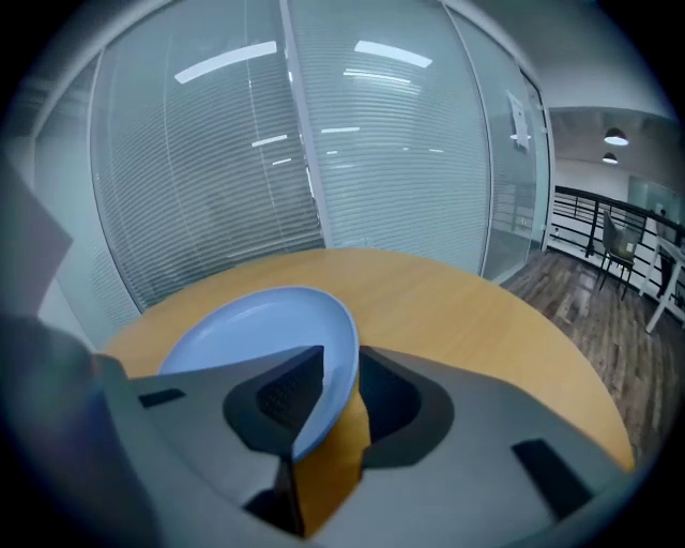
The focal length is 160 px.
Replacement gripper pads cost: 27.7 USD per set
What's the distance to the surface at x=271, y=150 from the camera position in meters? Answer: About 0.480 m from the camera.
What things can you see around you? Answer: Blue plate, round wooden table, glass partition, blinds, chair, railing, ceiling lights
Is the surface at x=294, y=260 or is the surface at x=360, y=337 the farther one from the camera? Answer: I'd go with the surface at x=294, y=260.
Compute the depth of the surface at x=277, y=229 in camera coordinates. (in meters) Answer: The camera is 0.594 m from the surface at x=277, y=229.
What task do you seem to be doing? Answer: I seem to be picking up or placing a blue plate on a table.
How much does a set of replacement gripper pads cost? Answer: A set of replacement gripper pads costs 27.7 USD.
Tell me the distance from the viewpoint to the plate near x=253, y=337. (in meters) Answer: That's 0.177 m.
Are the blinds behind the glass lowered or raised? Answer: The blinds are lowered.
